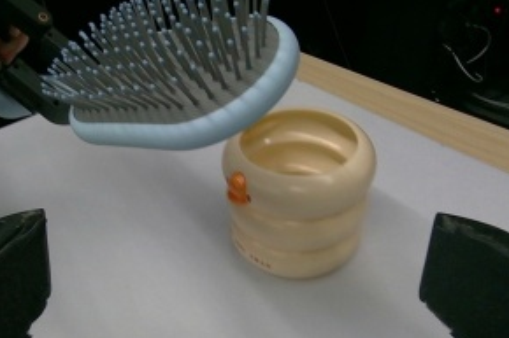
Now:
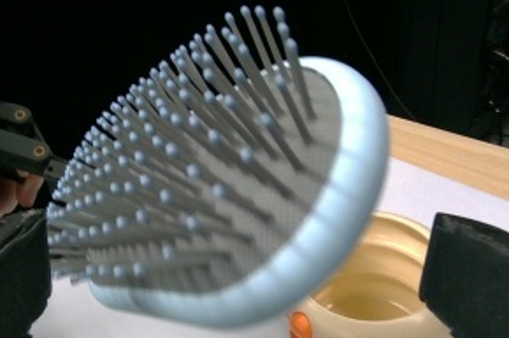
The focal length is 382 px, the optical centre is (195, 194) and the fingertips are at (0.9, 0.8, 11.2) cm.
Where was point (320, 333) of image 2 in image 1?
[252, 187]
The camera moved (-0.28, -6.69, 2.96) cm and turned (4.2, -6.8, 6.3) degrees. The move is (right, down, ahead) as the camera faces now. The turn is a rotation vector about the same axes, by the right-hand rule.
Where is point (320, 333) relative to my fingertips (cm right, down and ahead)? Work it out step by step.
In image 1: (252, 187)
Lens distortion: small
Without the rotation = (252, 187) rotated by (-4.2, 6.8, -6.3) degrees = (300, 206)
Shift in y = 206 − 333 = -127 px
Pixels from centre = 206 − 194 = 12 px
Depth = (focal length × move down − pixels from centre × move ahead) / shift = (382 × (-6.69) − 12 × 2.96) / (-127) = (-2555.58 − 35.52) / (-127) = -2591.1 / (-127) = 20.4 cm
Right of the camera = (x − centre x) × depth / focal length = (320 − 195) × 20.4 / 382 = 6.7 cm
Down from the camera = (y − centre y) × depth / focal length = (333 − 194) × 20.4 / 382 = 7.4 cm
From the fingertips = (right, down, depth) − fingertips = (6.7, 7.4, 20.4) − (0.9, 0.8, 11.2) = (5.8, 6.6, 9.2) cm
If I closed now, would that point be between the fingertips? no
